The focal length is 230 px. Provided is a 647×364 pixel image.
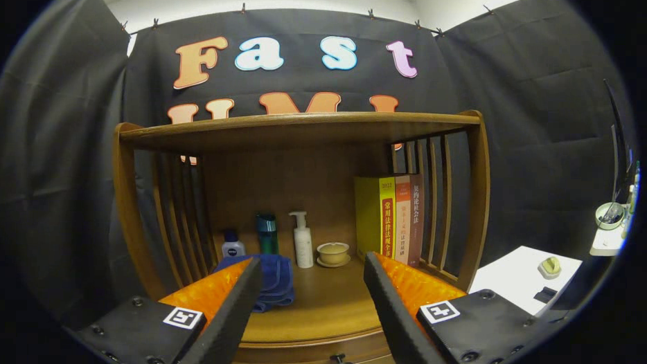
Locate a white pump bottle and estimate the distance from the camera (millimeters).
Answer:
(302, 240), 626 millimeters

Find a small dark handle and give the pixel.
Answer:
(339, 362)

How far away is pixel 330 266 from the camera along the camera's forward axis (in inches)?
24.24

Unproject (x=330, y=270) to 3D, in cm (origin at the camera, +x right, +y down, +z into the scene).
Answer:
(2.2, 29.4, 61.3)

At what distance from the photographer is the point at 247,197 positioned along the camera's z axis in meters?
0.633

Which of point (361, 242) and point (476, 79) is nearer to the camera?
point (361, 242)

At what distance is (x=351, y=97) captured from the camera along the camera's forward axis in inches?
44.36

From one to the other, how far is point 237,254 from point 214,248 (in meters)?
0.086

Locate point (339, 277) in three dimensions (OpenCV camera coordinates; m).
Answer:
(0.045, 0.298, 0.565)

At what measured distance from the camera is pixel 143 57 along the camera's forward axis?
2.751ft

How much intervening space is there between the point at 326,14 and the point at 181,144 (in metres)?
1.421

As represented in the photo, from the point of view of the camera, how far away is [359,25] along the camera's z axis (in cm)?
114.1

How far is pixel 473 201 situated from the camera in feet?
1.219

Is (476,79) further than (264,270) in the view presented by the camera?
Yes

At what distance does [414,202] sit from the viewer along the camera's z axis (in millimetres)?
548

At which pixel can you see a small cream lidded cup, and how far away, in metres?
[333, 253], 0.609 metres

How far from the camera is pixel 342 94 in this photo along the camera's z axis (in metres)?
1.114

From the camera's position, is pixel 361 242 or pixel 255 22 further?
pixel 255 22

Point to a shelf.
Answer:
(294,128)

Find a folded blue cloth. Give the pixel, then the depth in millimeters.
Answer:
(274, 281), 448 millimeters

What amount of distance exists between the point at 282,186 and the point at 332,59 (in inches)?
36.62

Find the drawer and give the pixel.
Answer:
[311, 349]

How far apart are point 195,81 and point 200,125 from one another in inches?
39.45
